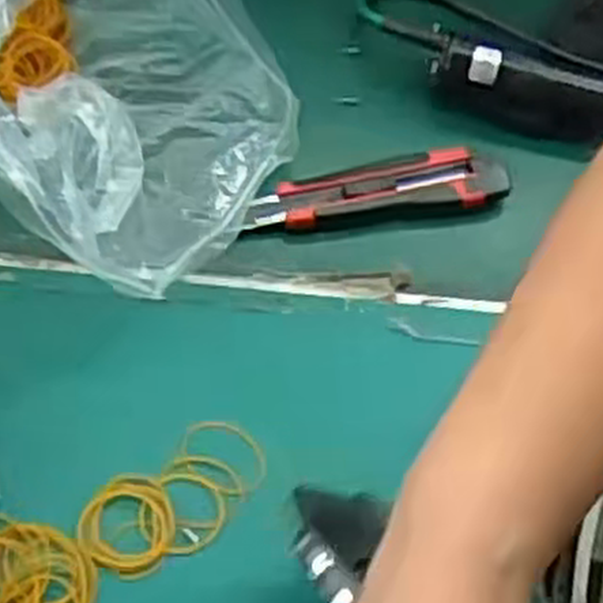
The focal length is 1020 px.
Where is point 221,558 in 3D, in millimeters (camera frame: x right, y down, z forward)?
(-39, 125, 499)

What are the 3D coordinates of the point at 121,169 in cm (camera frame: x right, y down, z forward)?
(-10.2, -7.5, 57.2)

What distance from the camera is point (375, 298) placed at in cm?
57.9

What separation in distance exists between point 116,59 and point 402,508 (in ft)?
1.390

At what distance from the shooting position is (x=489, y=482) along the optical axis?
277mm

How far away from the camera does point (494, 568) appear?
270 mm

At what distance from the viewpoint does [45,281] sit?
0.569 meters

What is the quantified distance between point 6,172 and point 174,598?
218 mm

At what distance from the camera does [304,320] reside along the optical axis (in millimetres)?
571

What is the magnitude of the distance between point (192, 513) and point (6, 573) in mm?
92

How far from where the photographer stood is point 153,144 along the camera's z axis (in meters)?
0.604

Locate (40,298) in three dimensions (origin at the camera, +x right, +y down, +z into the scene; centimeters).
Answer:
(-14.5, -0.2, 56.3)

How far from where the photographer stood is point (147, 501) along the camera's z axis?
0.508m

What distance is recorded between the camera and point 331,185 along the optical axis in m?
0.604

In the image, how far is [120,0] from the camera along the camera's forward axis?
643mm
